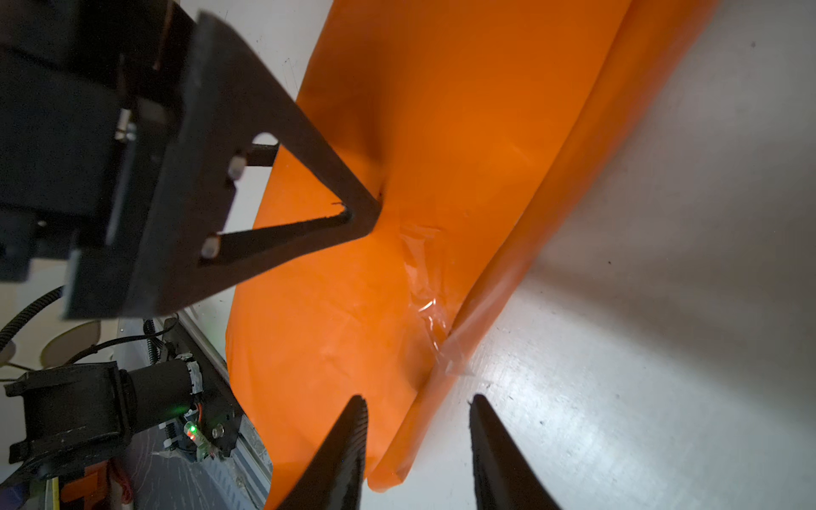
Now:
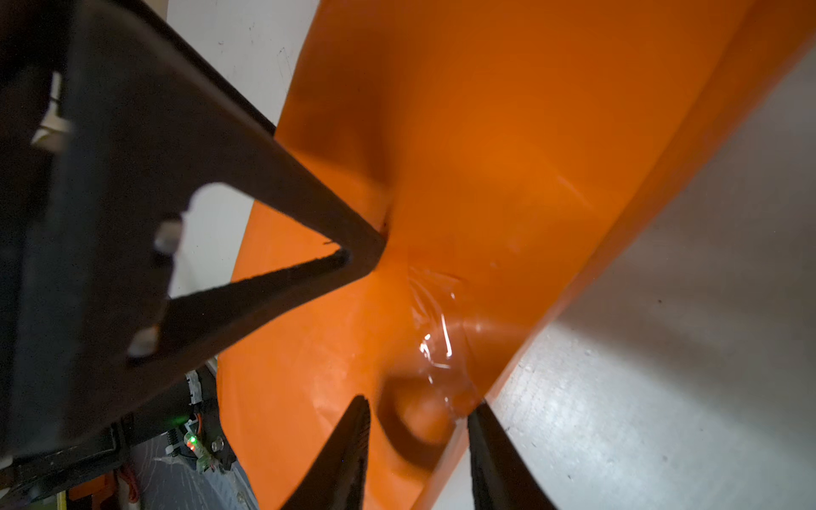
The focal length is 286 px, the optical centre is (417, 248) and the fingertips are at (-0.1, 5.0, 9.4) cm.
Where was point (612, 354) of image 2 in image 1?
[573, 311]
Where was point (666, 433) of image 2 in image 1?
[617, 374]
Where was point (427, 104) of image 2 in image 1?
[412, 96]
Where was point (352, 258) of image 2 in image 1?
[354, 216]
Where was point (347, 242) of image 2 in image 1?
[351, 200]
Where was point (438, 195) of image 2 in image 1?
[421, 165]
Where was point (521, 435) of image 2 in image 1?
[500, 390]
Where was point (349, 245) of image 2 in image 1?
[352, 204]
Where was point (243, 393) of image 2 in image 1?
[253, 355]
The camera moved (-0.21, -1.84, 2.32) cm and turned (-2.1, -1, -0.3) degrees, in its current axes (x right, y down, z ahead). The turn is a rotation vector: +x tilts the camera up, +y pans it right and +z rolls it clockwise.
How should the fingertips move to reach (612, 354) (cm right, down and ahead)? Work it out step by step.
Match in image 1: (573, 311)
Lens distortion: small
With the camera's turn undone = (573, 311) rotated by (2.1, 1, 0.3) degrees = (578, 301)
Parallax in y = 301 - 354 = -53 px
Pixels from centre = 301 - 248 = 53 px
Depth = (focal length * move down - pixels from centre * move ahead) / parallax = (286 * (-1.84) - 53 * 2.32) / (-53) = (-526.24 - 122.96) / (-53) = -649.2 / (-53) = 12.2 cm
Right of the camera ≈ 8.3 cm
Down from the camera ≈ 4.2 cm
Offset = (right, down, depth) - fingertips = (8.3, 4.2, 12.2) - (-0.1, 5.0, 9.4) = (8.4, -0.8, 2.8) cm
Is that point where the fingertips would close? no
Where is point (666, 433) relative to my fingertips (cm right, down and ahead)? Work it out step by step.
Match in image 1: (617, 374)
Lens distortion: small
With the camera's turn undone = (617, 374) rotated by (2.1, 1, 0.3) degrees = (621, 364)
Parallax in y = 364 - 433 = -69 px
Pixels from centre = 364 - 248 = 116 px
Depth = (focal length * move down - pixels from centre * move ahead) / parallax = (286 * (-1.84) - 116 * 2.32) / (-69) = (-526.24 - 269.12) / (-69) = -795.36 / (-69) = 11.5 cm
Right of the camera ≈ 10.0 cm
Down from the camera ≈ 7.0 cm
Offset = (right, down, depth) - fingertips = (10.0, 7.0, 11.5) - (-0.1, 5.0, 9.4) = (10.1, 2.0, 2.1) cm
Is that point where the fingertips would close? no
